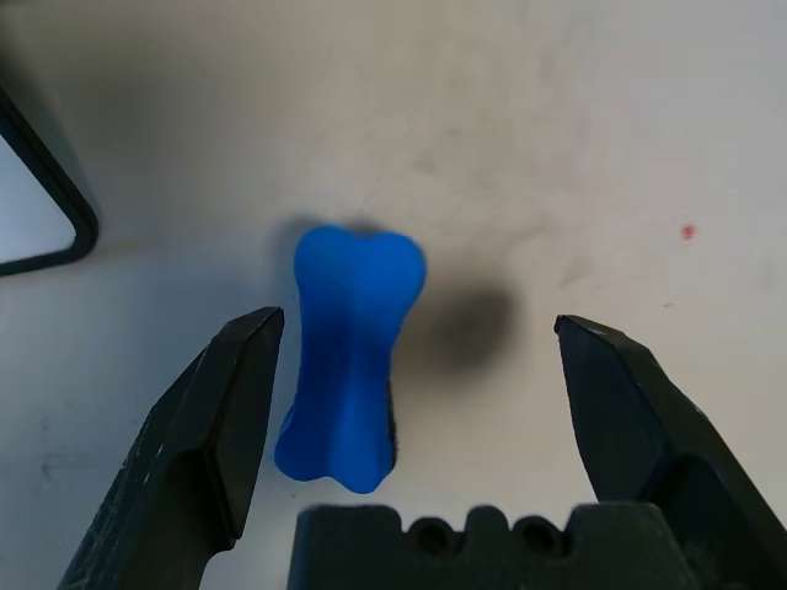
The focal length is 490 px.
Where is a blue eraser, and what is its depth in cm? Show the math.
Location: (359, 282)
Edges: (324, 475), (365, 235)
Size in pixels = sqrt((365 - 324)^2 + (475 - 235)^2) = 243 px
Physical size ≈ 6.7 cm
Depth = focal length * physical size / size in pixels = 490 * 6.7 / 243 = 13.5 cm
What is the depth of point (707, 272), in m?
0.141
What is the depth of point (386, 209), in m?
0.142
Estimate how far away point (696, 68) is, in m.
0.134
